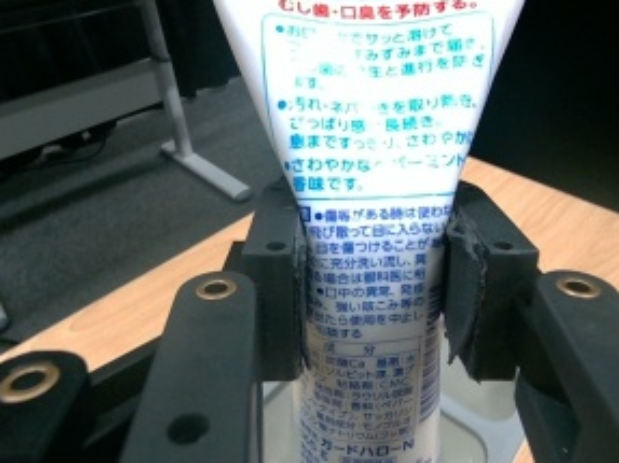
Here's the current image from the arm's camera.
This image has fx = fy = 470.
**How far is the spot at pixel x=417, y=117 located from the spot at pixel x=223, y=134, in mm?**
Measured point to point, the spot at pixel x=417, y=117 and the spot at pixel x=223, y=134 are 1916 millimetres apart.

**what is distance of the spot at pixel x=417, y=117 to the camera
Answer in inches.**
The z-distance from the camera to the spot at pixel x=417, y=117 is 3.4 inches.

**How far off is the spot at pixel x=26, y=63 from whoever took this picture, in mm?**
Relative to the camera, the spot at pixel x=26, y=63 sits at a depth of 1447 millimetres.

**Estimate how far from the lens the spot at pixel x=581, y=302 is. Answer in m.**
Along the camera's viewing axis, the spot at pixel x=581, y=302 is 0.069 metres out.

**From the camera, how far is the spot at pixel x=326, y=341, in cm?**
From the viewpoint of this photo, the spot at pixel x=326, y=341 is 9.8 centimetres away.

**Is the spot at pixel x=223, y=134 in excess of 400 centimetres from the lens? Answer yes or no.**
no

